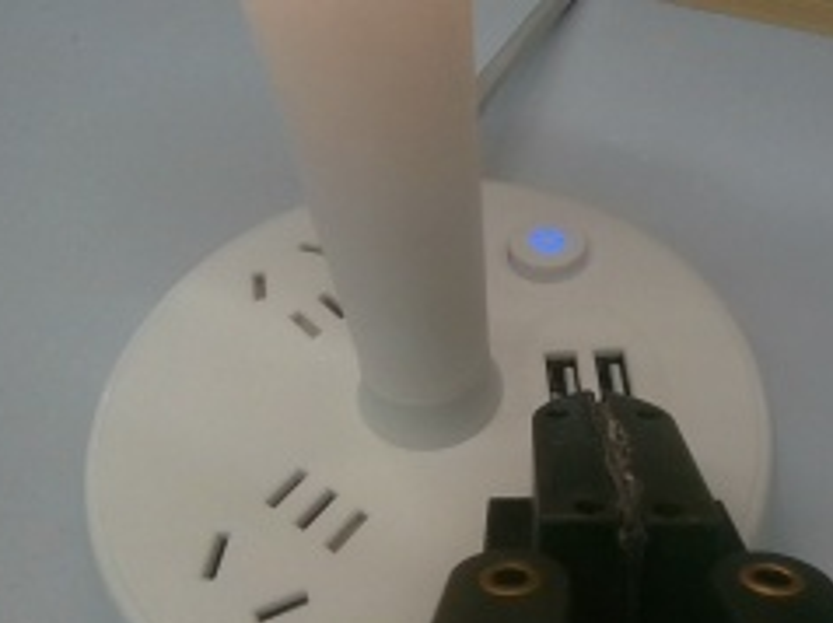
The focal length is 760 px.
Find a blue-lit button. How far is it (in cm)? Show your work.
Location: (551, 246)
Opposite edges: (509, 252), (586, 252)
Apparent size = 586 - 509 = 77 px
Real size ≈ 1.5 cm
Depth = focal length · real size / apparent size = 760 · 1.5 / 77 = 14.8 cm
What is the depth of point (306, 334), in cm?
13.8
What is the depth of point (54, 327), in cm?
17.8
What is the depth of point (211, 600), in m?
0.110
